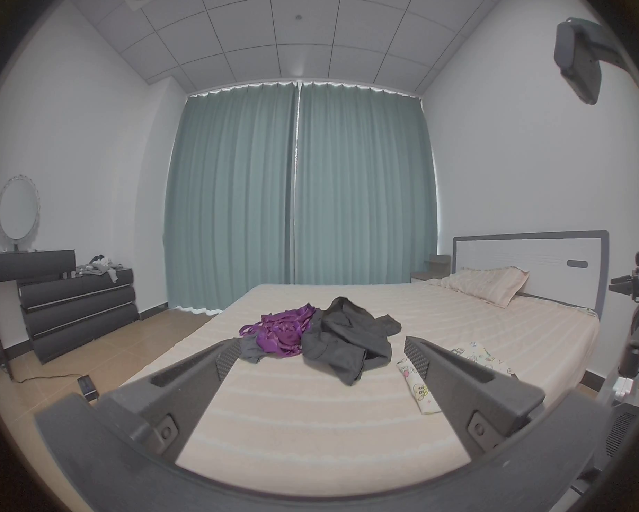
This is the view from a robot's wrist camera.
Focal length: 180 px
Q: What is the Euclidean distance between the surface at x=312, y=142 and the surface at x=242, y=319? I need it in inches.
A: I'd say 74.0 in.
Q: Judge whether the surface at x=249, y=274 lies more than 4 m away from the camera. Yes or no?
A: No.
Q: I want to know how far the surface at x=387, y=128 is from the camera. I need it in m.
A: Approximately 1.831 m.
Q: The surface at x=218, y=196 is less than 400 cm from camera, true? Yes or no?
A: Yes.
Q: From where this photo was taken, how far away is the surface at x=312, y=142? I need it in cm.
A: I'd say 179.5 cm.
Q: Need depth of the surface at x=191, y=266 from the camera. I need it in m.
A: Estimated at 1.787 m.
